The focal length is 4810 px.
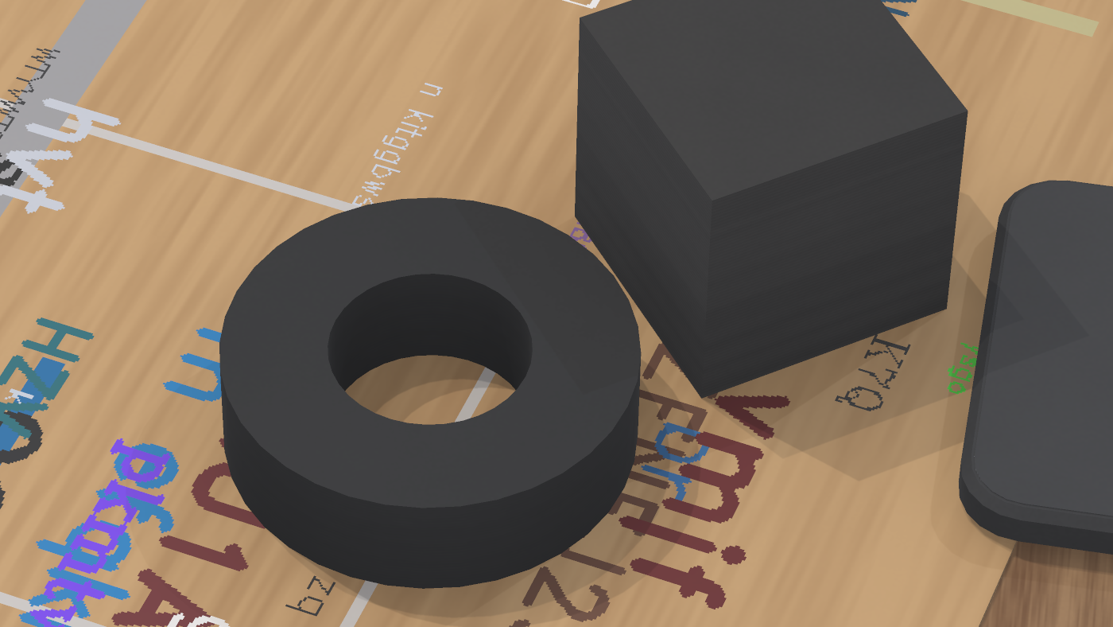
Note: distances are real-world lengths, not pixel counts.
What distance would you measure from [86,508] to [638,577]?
0.286 ft

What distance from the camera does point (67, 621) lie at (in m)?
0.74

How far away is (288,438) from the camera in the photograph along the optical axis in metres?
0.74

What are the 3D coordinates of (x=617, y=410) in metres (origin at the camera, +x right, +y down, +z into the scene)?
(0.009, 0.015, 0.742)

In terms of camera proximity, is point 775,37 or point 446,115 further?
point 446,115

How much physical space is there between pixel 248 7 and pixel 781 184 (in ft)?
0.42

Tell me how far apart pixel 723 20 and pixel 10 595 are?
0.474 ft

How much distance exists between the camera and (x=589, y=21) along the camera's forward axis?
76.3cm

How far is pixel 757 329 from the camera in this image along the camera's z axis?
0.76 metres

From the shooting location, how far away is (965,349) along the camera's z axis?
0.78 m

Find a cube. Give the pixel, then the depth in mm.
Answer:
(765, 176), 740 mm

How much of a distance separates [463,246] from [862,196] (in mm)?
64

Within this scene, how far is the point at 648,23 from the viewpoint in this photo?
0.76 m

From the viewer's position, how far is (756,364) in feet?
2.53

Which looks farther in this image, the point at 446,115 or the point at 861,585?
the point at 446,115

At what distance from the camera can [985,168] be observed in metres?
0.81

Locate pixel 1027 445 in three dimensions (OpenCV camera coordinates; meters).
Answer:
(0.074, 0.021, 0.753)
